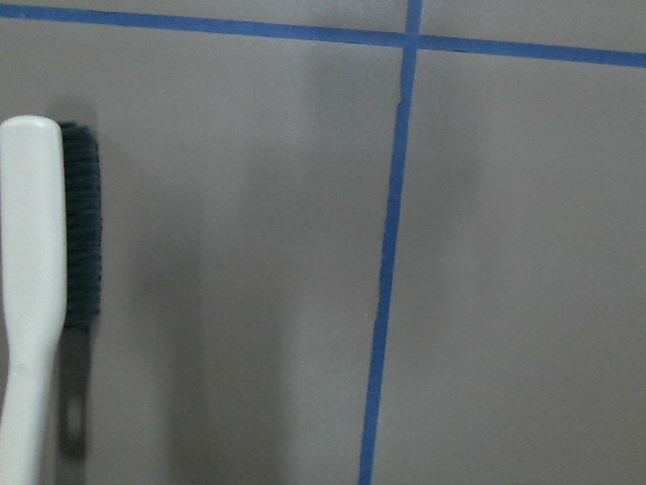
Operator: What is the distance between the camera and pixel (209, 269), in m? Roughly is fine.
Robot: 0.35 m
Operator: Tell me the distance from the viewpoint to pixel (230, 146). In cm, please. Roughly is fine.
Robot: 34 cm
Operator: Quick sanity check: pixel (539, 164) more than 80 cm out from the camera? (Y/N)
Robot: N
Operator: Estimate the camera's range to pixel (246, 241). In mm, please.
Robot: 345 mm
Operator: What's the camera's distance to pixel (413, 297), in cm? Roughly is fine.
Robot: 34 cm
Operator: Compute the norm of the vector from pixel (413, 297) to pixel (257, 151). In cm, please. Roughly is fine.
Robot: 16 cm
